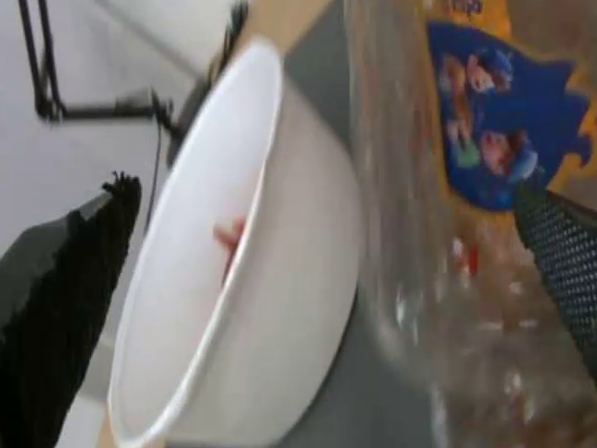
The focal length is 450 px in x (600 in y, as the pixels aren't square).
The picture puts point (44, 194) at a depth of 976 millimetres.
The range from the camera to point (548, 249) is 108 millimetres.
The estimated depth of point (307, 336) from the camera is 267 millimetres.
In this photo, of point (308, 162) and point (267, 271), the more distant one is point (308, 162).
